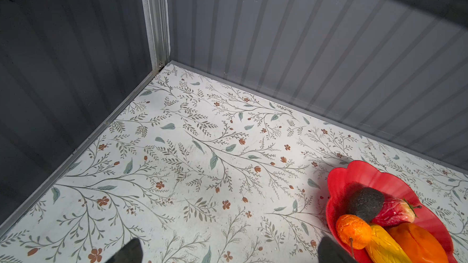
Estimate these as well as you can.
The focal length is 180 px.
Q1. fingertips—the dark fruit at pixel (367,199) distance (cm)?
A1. 36.7 centimetres.

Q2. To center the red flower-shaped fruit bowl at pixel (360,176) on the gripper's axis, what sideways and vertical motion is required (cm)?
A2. Right 29.7 centimetres; down 14.7 centimetres.

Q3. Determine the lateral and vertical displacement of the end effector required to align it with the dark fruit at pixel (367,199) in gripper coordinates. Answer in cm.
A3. Right 26.9 centimetres; down 15.2 centimetres.

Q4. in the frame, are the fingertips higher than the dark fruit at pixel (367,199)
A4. No.

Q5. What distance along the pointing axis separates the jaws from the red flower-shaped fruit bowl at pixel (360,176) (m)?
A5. 0.261 metres.

